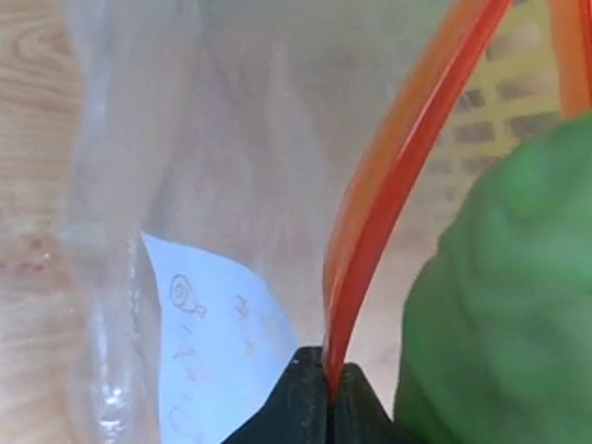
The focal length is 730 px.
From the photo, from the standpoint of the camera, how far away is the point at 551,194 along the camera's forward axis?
3.48 inches

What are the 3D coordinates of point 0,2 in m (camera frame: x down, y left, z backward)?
(-0.101, 0.136, -0.352)

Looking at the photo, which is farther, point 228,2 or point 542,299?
point 228,2

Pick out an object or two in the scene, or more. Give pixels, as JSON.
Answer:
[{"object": "clear zip-top bag", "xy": [230, 111]}]

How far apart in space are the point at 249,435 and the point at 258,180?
261mm

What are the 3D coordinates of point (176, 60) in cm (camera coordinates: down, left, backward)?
(-7.5, 5.6, -35.4)

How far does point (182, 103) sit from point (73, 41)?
0.197 feet

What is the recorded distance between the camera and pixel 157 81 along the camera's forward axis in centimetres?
35.7

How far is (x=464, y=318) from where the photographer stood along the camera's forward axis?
0.294 ft

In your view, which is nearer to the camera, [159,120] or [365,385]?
[365,385]

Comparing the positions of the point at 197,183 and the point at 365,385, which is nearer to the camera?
the point at 365,385

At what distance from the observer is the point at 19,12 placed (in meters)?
0.355

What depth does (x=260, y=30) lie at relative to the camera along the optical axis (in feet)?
1.140

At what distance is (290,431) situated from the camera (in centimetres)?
10.0

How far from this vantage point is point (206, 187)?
0.358 m

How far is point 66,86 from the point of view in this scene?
36.0 cm

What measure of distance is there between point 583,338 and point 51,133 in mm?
323

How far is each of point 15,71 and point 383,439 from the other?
310 mm
